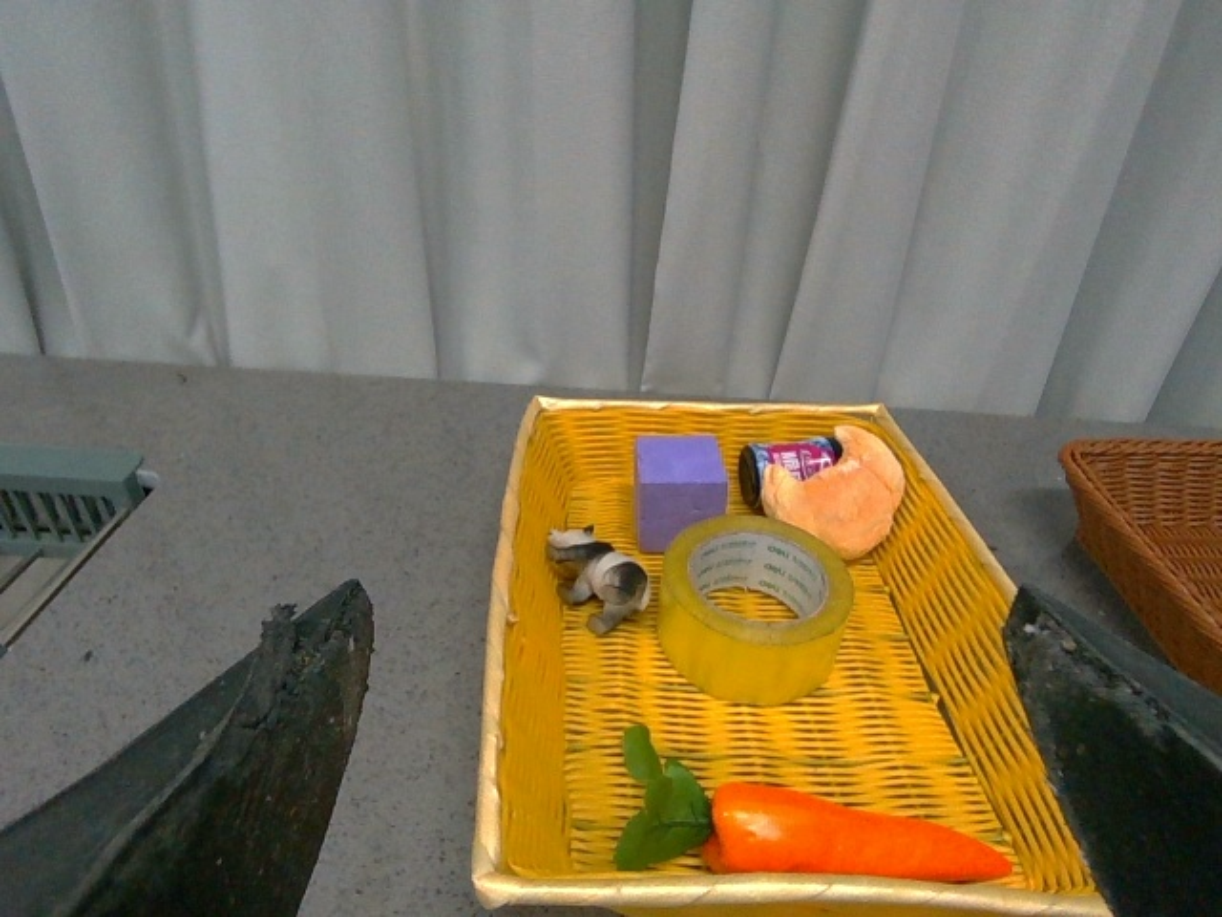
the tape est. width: 10.2 centimeters
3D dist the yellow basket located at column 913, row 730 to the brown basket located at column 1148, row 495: 32.2 centimeters
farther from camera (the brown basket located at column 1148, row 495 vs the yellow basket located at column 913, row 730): the brown basket
